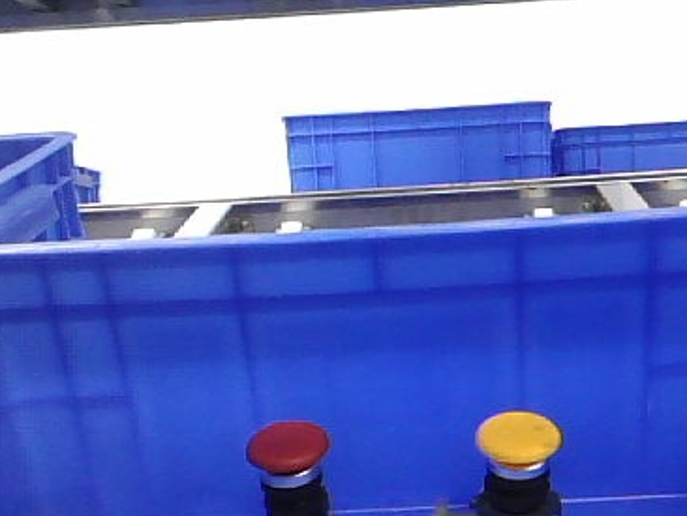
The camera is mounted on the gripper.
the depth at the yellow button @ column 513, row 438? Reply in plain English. Somewhere near 42.4 cm.
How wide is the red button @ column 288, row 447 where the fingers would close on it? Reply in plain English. 3.7 cm, roughly.
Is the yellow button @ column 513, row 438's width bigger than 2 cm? Yes.
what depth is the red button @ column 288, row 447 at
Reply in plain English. Depth: 43.2 cm.
